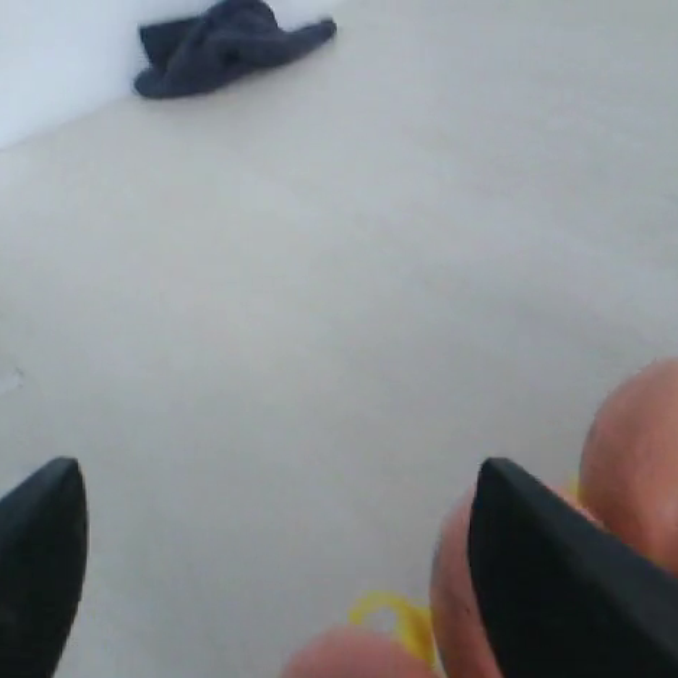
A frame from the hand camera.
how far forward along the gripper's pointing direction is the brown egg located at <664, 480> relative to the finger tips
I need it in centimeters. Answer in JSON.

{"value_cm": 2.1}

In the left-right direction, how far is the brown egg located at <664, 480> from the fingers (centimeters)? Answer in JSON. Positive means left.

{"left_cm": -7.7}

